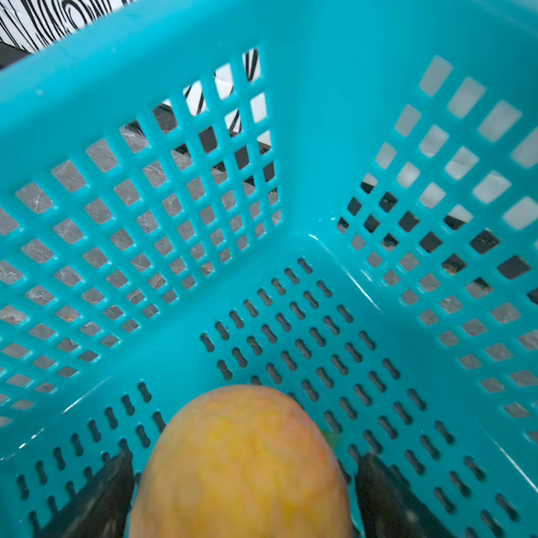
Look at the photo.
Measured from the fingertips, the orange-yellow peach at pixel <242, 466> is 0.8 in away.
